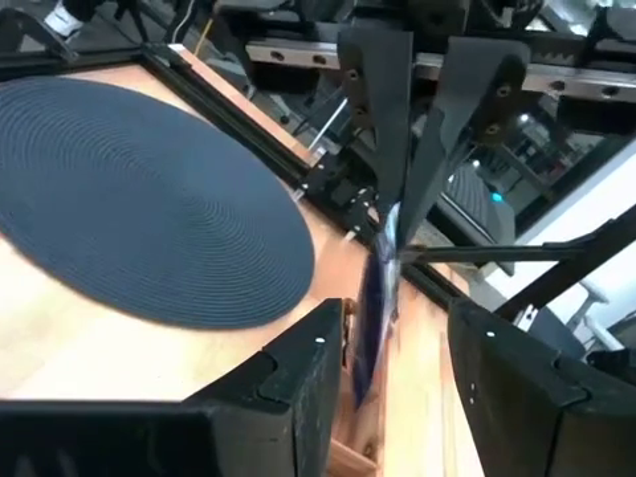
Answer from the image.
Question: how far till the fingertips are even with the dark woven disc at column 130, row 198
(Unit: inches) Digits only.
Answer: 13.0

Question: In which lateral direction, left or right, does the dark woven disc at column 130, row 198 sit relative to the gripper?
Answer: left

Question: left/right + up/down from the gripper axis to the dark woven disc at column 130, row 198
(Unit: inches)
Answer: 9.6 to the left and 2.0 down

